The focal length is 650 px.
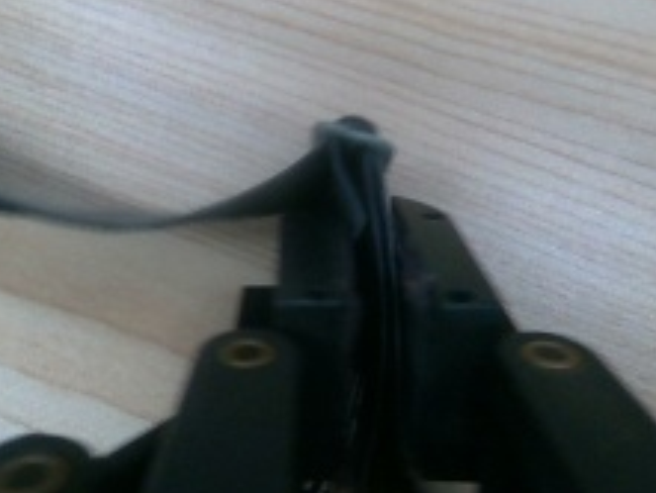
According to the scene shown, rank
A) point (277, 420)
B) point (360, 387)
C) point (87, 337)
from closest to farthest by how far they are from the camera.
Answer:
point (277, 420) < point (360, 387) < point (87, 337)

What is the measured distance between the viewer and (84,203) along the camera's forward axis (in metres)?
0.116

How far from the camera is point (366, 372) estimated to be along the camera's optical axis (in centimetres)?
8.7

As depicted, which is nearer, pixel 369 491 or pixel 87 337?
pixel 369 491

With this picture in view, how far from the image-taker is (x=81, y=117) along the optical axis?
119 mm

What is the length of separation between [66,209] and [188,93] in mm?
31

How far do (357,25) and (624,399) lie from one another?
88 mm

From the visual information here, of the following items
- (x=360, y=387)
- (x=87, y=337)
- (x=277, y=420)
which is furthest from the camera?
(x=87, y=337)

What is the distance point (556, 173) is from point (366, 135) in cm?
5.0

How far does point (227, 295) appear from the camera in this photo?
0.113 metres

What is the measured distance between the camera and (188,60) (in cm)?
12.3

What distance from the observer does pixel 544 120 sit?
0.409 ft

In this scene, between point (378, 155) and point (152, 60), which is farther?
point (152, 60)

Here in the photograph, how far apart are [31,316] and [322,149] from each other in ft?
0.199

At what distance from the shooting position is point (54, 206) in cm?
11.5

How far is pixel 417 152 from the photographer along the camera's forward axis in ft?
0.399

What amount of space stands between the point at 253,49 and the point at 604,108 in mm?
69

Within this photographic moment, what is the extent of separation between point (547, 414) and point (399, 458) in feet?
0.099

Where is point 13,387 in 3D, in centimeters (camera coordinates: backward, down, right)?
(-10.8, 2.4, -5.4)

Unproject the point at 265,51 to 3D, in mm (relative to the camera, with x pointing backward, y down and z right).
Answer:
(-125, -38, -12)

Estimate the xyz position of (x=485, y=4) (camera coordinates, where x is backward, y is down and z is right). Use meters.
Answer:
(-0.130, -0.049, 0.032)

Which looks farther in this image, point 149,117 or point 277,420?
point 149,117

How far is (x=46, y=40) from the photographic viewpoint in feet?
0.403
